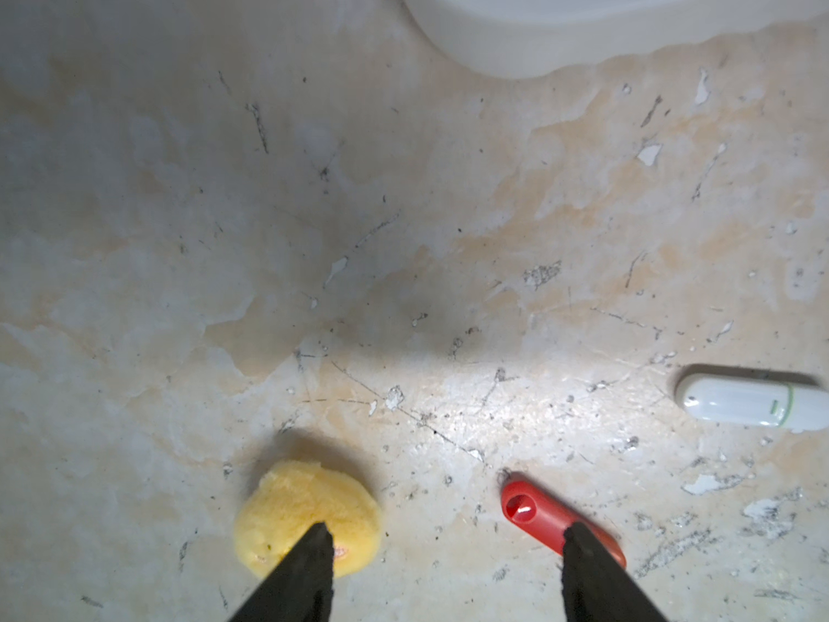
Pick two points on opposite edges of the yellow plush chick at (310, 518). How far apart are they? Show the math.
Real span: about 5.8 cm
Endpoints: (236, 519), (380, 518)
Apparent span = sqrt((380 - 236)^2 + (519 - 518)^2) = 144 px
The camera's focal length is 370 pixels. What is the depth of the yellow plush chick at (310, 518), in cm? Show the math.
Distance = focal length * real span / apparent span = 370 * 5.8 / 144 = 14.9 cm
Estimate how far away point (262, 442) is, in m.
0.166
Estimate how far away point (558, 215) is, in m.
0.137
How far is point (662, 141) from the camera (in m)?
0.129
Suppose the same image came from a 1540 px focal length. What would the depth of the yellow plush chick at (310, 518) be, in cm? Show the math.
Distance = focal length * real span / apparent span = 1540 * 5.8 / 144 = 62.0 cm
